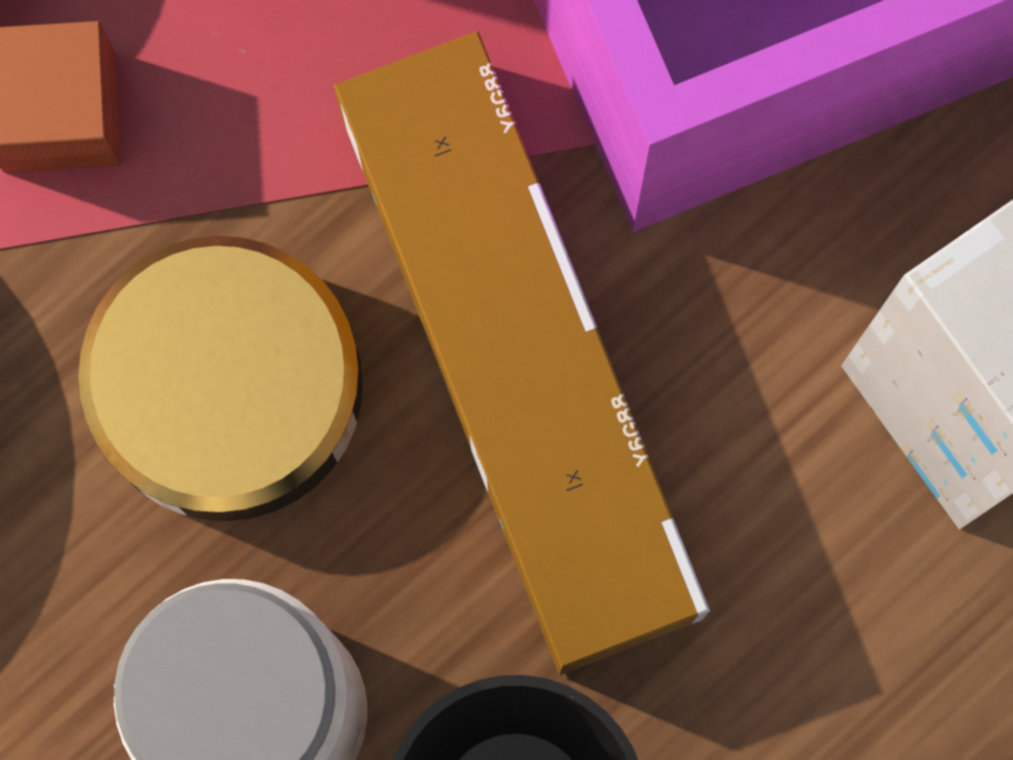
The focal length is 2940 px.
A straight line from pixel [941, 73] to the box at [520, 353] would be 15 cm long.
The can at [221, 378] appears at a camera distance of 89 cm.
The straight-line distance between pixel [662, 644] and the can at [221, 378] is 16 cm.
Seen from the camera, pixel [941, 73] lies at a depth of 88 cm.
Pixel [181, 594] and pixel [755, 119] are 21 cm apart.
